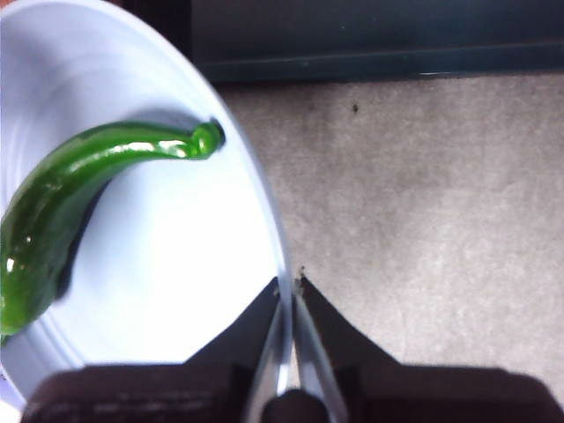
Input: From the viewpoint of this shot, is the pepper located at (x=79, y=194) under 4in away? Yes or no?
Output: no
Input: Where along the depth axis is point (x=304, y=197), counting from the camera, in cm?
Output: 21.4cm
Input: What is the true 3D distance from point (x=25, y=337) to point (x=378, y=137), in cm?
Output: 20.1cm
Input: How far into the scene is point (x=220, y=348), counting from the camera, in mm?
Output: 85mm
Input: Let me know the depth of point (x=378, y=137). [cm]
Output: 19.2cm
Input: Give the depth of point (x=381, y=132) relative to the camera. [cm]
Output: 19.1cm
